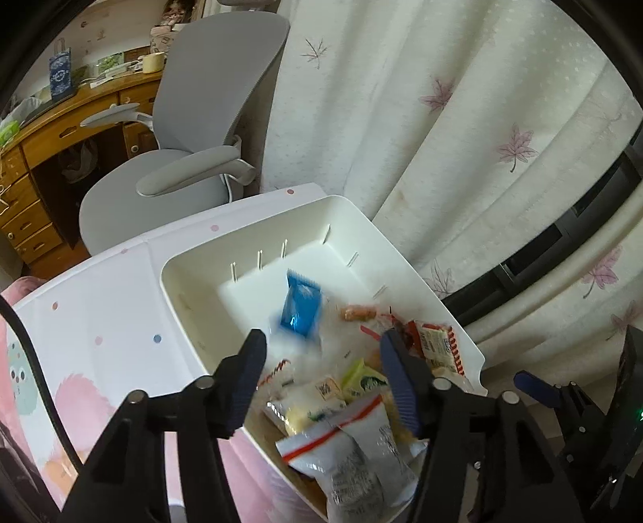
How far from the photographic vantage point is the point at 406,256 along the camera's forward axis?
373mm

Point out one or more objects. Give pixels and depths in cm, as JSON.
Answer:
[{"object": "white plastic bin", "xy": [382, 261], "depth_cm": 31.4}, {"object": "pale yellow packet", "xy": [310, 407], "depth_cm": 18.0}, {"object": "blue foil packet", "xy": [302, 310], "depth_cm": 27.4}, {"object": "small orange snack", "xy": [358, 313], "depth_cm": 30.4}, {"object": "red-and-white striped pack", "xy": [439, 346], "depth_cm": 25.1}, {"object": "green-and-yellow sachet", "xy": [362, 378], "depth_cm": 20.9}]

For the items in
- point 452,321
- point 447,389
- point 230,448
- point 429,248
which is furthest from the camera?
point 429,248

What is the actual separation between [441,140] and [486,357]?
303 millimetres

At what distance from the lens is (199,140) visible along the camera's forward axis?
0.558 metres

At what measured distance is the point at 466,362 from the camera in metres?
0.256

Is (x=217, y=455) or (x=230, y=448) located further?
(x=230, y=448)

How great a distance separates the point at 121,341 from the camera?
8.30 inches

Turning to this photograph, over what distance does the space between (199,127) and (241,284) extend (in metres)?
0.514

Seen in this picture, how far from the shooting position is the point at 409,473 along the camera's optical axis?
0.403 ft

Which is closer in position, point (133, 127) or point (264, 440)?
point (264, 440)

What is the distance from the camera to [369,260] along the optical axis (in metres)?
0.329

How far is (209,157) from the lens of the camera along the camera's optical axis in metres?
0.411

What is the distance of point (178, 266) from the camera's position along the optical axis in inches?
8.22

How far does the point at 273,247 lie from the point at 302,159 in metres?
0.269

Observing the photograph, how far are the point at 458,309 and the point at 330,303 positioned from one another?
0.372 meters

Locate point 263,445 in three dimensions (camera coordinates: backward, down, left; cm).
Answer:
(-14.0, 13.4, 4.2)

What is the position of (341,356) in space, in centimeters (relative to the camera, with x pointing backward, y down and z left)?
(-26.8, 10.8, -2.3)
